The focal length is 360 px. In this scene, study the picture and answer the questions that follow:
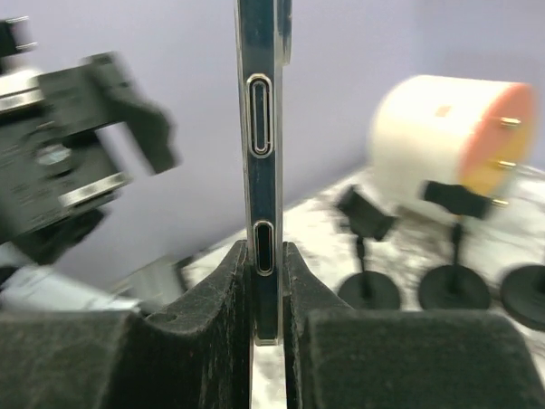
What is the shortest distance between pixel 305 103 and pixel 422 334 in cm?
78.4

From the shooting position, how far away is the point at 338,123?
84.1 centimetres

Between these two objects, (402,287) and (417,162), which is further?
(402,287)

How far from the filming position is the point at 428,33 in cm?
79.6

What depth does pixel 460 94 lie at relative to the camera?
20.54 inches

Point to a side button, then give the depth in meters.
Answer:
[262,246], 0.109 meters

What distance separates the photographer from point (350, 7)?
2.371 feet

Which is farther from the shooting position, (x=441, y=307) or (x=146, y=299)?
(x=146, y=299)

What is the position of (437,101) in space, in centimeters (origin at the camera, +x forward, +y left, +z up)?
(53.3, -25.3, 15.7)

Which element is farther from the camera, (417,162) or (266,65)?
(417,162)

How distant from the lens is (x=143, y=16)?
573mm

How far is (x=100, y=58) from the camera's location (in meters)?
0.27

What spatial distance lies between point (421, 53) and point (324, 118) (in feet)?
0.96

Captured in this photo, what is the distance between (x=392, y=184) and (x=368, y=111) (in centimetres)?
31.8

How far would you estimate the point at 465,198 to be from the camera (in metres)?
0.41

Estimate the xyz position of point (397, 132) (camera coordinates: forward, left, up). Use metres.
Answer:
(0.560, -0.200, 0.115)

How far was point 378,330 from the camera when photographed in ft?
0.10

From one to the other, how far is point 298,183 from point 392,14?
0.43 meters
